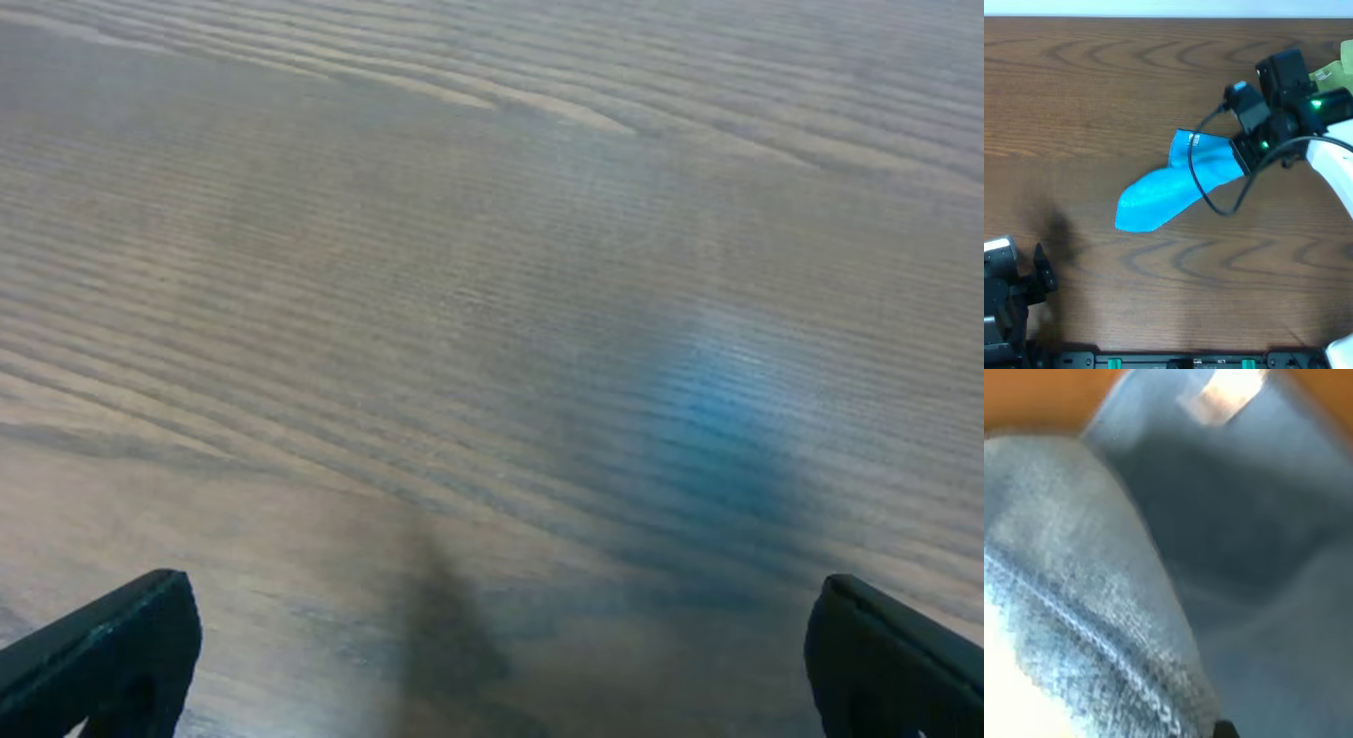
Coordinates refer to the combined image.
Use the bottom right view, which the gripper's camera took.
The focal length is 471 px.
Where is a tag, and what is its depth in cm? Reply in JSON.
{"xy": [1228, 381], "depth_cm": 23.1}
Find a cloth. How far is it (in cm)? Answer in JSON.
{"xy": [1343, 630], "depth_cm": 23.8}
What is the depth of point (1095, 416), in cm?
24.2
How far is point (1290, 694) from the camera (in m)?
0.244
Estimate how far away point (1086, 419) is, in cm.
24.3
